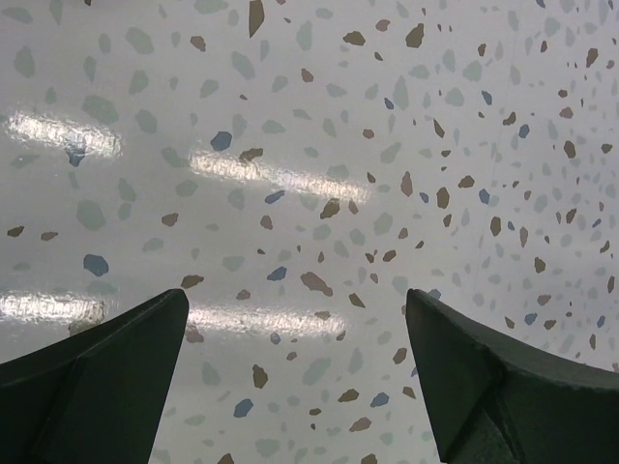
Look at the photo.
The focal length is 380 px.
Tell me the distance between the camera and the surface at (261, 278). about 11.0 in
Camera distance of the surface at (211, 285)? about 10.4 in
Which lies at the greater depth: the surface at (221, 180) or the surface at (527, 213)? the surface at (527, 213)
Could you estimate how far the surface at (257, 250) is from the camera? about 10.9 in
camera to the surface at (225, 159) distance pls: about 10.3 in
